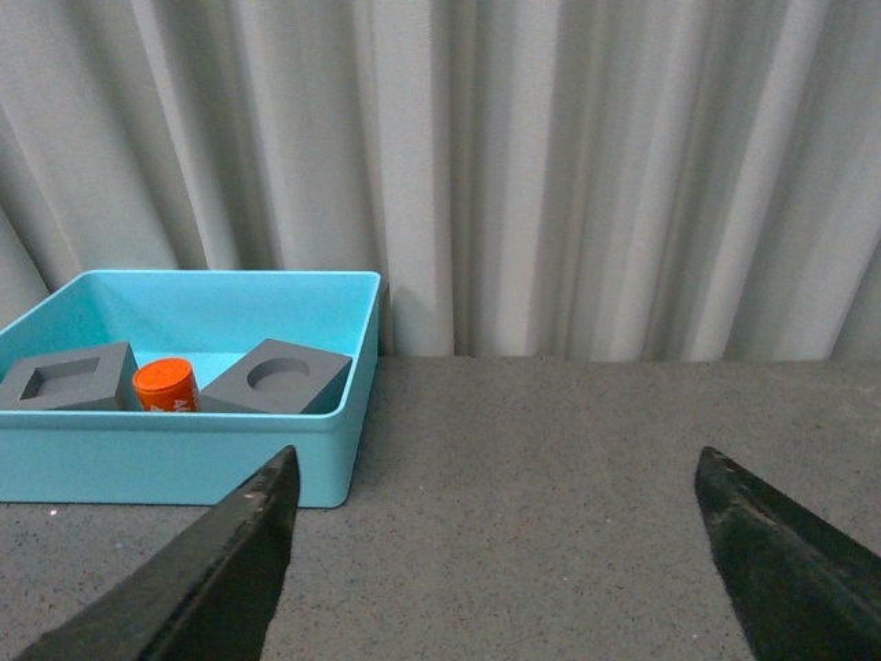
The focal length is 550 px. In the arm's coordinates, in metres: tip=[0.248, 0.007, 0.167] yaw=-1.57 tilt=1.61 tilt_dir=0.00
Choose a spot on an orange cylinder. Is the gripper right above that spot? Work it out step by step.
Orange cylinder: pixel (165, 383)
Spot straight below the gripper: below the picture
Error right in the picture ≈ -0.233 m
Error up in the picture ≈ 0.288 m
Picture right, in the arm's axes = (cos(yaw), sin(yaw)) = (cos(-1.57), sin(-1.57)) = (0.001, -1.000)
Picture up, in the arm's axes = (-sin(yaw), cos(yaw)) = (1.000, 0.001)
Move = error right × picture right + error up × picture up = -0.233 × (0.001, -1.000) + 0.288 × (1.000, 0.001) = (0.288, 0.233) m
New position = tip + move = (0.248, 0.007) + (0.288, 0.233) = (0.536, 0.240) m
Distance to move = √(0.288² + 0.233²) = 0.370 m
Lined up (within 0.02 m)? 0.370 ≥ 0.02, so no
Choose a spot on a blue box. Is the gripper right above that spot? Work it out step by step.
Blue box: pixel (179, 463)
Spot straight below the gripper: below the picture
Error right in the picture ≈ -0.206 m
Error up in the picture ≈ 0.231 m
Picture right, in the arm's axes = (cos(yaw), sin(yaw)) = (cos(-1.57), sin(-1.57)) = (0.001, -1.000)
Picture up, in the arm's axes = (-sin(yaw), cos(yaw)) = (1.000, 0.001)
Move = error right × picture right + error up × picture up = -0.206 × (0.001, -1.000) + 0.231 × (1.000, 0.001) = (0.231, 0.206) m
New position = tip + move = (0.248, 0.007) + (0.231, 0.206) = (0.479, 0.213) m
Distance to move = √(0.231² + 0.206²) = 0.310 m
Lined up (within 0.02 m)? 0.310 ≥ 0.02, so no
